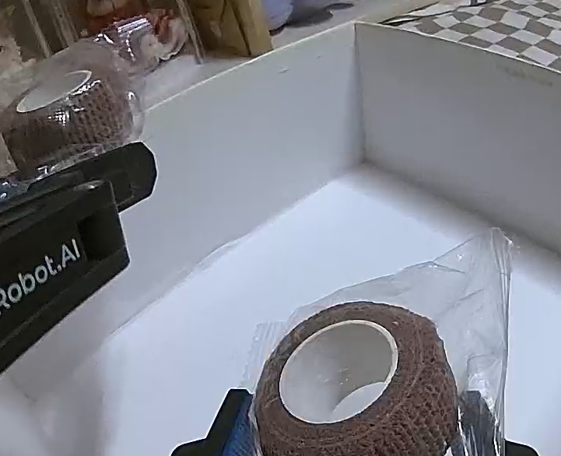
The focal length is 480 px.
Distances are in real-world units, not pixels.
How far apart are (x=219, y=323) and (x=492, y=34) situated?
0.523 meters

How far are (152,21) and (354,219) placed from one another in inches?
15.43

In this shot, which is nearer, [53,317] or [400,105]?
[53,317]

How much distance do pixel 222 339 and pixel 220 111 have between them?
130 mm

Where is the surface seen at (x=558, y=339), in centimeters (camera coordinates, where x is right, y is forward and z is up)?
(14.8, 22.1, -5.8)

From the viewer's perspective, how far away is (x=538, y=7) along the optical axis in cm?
61.7

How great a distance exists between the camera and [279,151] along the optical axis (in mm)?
316

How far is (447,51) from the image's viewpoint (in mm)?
263

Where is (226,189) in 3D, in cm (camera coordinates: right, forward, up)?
(-3.4, 30.1, 2.4)

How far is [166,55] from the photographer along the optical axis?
0.556m

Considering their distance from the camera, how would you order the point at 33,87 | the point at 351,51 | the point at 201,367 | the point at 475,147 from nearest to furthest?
the point at 33,87
the point at 201,367
the point at 475,147
the point at 351,51

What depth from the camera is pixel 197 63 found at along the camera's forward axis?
0.573 metres

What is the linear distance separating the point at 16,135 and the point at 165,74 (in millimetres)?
444

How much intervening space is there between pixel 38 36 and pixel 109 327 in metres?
0.377

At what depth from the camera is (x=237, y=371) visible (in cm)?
24.9

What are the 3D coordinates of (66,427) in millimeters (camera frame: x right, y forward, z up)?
(-127, 240, -109)

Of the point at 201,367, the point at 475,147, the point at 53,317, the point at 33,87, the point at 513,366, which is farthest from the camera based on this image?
the point at 475,147

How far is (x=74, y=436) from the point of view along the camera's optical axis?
234 millimetres

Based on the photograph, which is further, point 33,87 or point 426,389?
point 33,87

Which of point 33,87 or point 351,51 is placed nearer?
point 33,87

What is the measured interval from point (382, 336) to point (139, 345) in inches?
8.13

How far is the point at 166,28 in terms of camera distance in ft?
1.789

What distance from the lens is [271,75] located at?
0.931 ft
